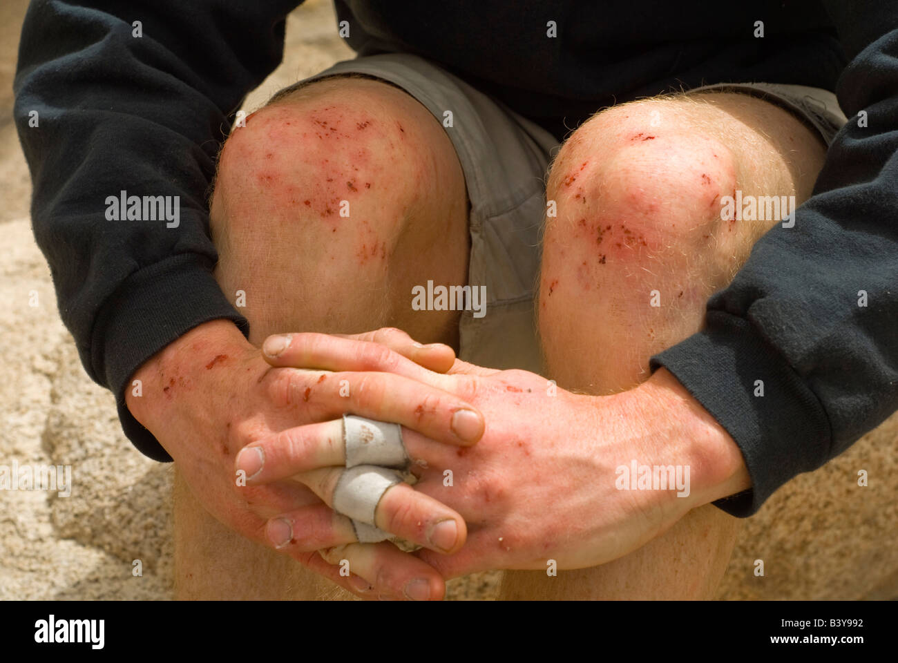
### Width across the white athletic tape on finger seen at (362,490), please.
The estimated width of the white athletic tape on finger seen at (362,490) is 2.0 centimeters.

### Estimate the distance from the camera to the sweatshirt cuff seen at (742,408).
The sweatshirt cuff seen at (742,408) lies at roughly 51.7 centimeters from the camera.

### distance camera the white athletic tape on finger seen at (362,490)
In this image, the depth of the white athletic tape on finger seen at (362,490) is roughly 52.4 centimeters.

